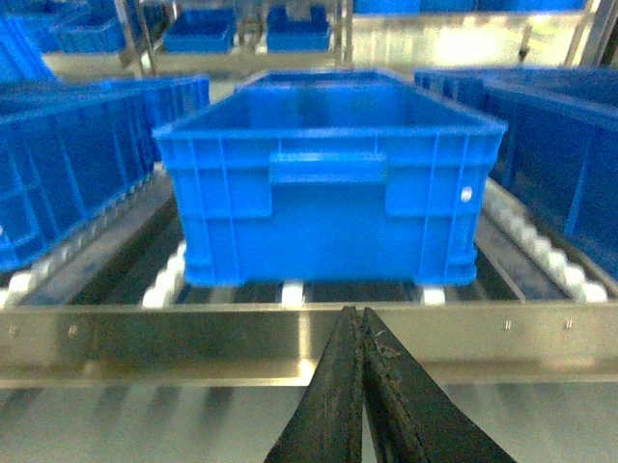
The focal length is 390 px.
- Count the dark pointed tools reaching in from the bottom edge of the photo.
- There is one dark pointed tool.
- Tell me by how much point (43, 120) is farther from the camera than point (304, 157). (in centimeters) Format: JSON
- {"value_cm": 14.9}
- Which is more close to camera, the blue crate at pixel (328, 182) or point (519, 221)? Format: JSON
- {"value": "blue crate at pixel (328, 182)"}
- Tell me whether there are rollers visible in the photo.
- Yes, there are.
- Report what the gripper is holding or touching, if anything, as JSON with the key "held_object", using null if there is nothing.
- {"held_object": null}
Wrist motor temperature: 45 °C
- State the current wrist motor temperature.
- 45 °C
